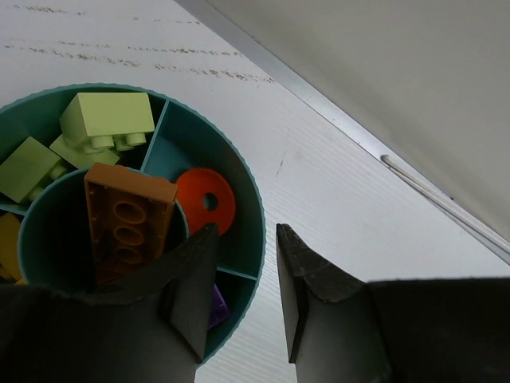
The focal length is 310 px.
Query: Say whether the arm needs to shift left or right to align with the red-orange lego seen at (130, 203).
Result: left
